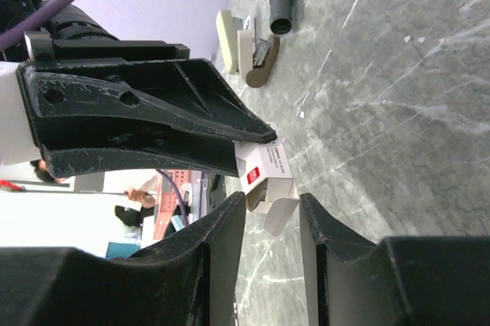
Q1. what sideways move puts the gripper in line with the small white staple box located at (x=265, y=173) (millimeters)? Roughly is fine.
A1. Measured sideways from the fingers, the position of the small white staple box located at (x=265, y=173) is 4 millimetres to the left.

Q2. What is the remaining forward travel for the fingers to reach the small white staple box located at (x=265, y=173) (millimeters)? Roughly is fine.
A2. Along the tool axis, the small white staple box located at (x=265, y=173) sits beyond the tool tip by 11 millimetres.

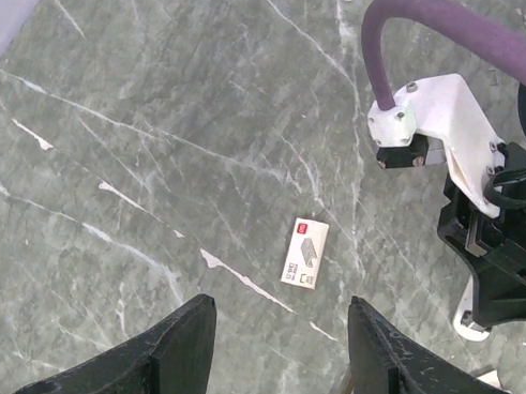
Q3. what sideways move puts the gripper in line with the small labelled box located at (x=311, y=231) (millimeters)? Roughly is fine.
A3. Measured sideways from the fingers, the position of the small labelled box located at (x=311, y=231) is 14 millimetres to the right.

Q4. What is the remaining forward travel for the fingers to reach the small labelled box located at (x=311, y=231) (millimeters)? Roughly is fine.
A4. Along the tool axis, the small labelled box located at (x=311, y=231) sits beyond the tool tip by 169 millimetres.

